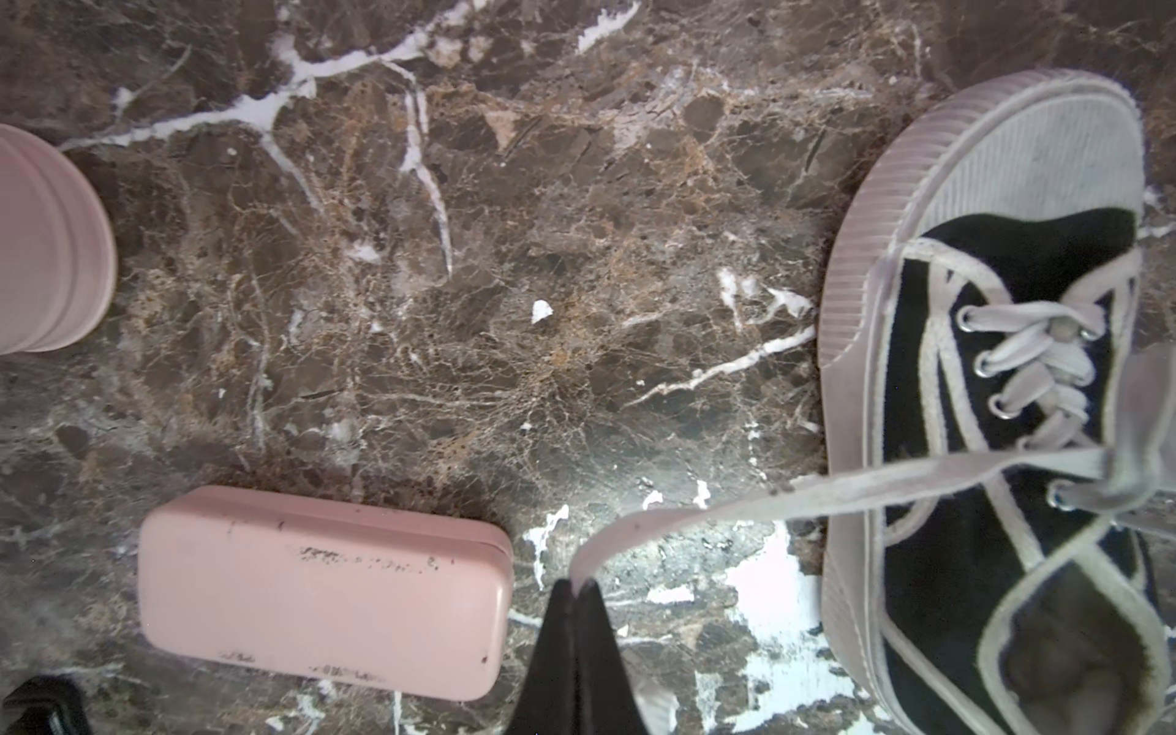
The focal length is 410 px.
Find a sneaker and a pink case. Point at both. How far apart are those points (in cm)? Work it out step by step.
Sneaker: pixel (1002, 435), depth ~ 14.0 cm
Pink case: pixel (365, 595), depth ~ 18.0 cm
Gap across the image ~ 24.7 cm
Depth gap = 18.0 - 14.0 = 4.0 cm
Straight-line distance = sqrt(gap across the image**2 + depth gap**2) = sqrt(24.7**2 + 4.0**2) = 25.0 cm
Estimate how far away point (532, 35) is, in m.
0.169
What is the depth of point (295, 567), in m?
0.178
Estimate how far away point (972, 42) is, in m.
0.166
